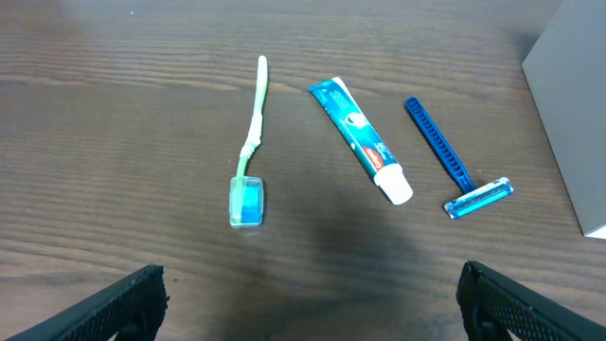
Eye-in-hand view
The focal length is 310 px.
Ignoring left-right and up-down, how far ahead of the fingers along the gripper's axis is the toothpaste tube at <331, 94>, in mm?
About 201 mm
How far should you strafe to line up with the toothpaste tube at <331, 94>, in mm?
Right by 24 mm
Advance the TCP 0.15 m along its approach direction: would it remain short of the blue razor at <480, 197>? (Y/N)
N
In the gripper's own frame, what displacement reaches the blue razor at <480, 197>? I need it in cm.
Right by 12.4 cm, down by 3.9 cm, forward by 11.4 cm
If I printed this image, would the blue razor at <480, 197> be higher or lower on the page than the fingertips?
Higher
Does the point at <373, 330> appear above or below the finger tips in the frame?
Below
